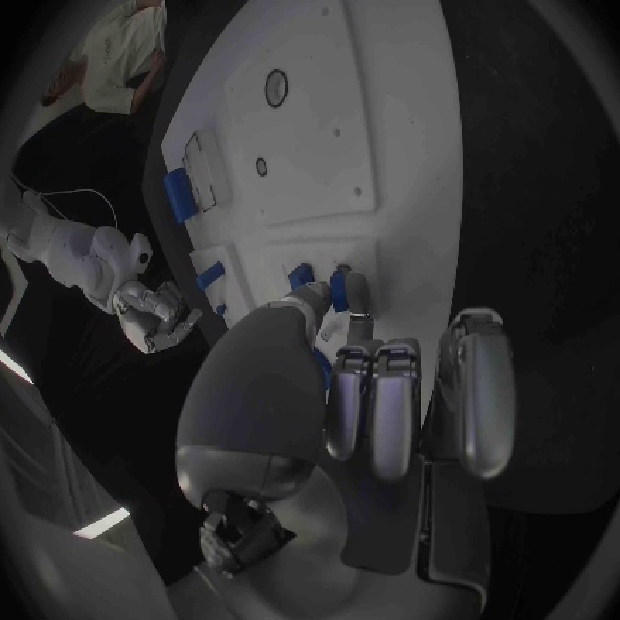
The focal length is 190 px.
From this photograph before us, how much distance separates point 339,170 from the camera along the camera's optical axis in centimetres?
10.6

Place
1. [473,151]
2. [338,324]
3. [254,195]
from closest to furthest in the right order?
1. [473,151]
2. [254,195]
3. [338,324]

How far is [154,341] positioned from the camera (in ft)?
0.869

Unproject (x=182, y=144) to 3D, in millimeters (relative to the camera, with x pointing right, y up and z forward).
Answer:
(-174, 179, 193)

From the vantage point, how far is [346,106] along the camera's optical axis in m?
0.084

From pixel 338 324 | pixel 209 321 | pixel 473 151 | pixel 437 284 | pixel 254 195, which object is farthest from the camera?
pixel 209 321

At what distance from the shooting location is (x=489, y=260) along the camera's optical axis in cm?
8.2

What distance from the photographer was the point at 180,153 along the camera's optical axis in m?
0.205

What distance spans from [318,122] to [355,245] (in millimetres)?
69

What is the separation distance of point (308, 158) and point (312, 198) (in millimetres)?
22

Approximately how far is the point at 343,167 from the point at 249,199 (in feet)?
0.349

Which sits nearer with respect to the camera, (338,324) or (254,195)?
(254,195)

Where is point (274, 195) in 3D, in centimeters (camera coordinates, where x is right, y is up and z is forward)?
(-2.9, 7.3, 14.4)

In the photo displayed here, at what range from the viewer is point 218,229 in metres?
0.229

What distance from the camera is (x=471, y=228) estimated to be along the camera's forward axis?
0.082 meters

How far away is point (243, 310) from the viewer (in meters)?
0.265

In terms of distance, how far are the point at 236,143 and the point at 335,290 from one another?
138 millimetres

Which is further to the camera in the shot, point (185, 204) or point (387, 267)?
point (185, 204)

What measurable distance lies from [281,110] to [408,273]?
0.125m

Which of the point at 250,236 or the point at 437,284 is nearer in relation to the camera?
the point at 437,284

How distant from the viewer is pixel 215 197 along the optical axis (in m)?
0.171

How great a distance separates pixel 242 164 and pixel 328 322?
14.6 centimetres

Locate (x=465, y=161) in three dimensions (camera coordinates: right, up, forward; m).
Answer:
(0.080, 0.064, 0.068)
